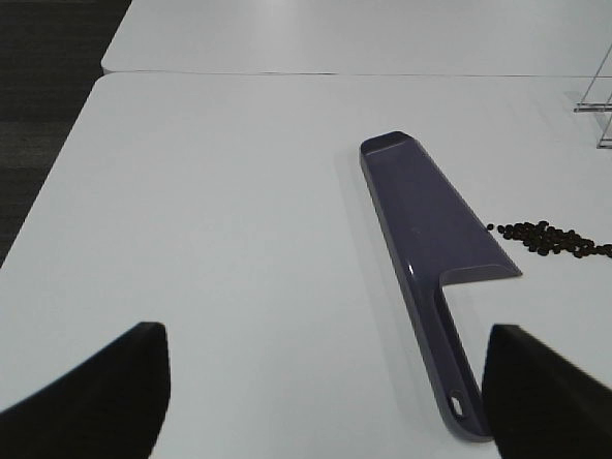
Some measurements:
- How far must the jaws travel forward to reach the level of the dustpan at (428,222)?
[A] 270 mm
[B] 1111 mm
[C] 548 mm
[D] 133 mm
- A
- From the wrist camera view, how far is the beans at (553,238) from the fingertips?
[A] 162 mm
[B] 461 mm
[C] 230 mm
[D] 325 mm
- D
- What lateral correction lines the TCP up with the dustpan at (428,222)?
[A] 82 mm to the left
[B] 82 mm to the right
- B
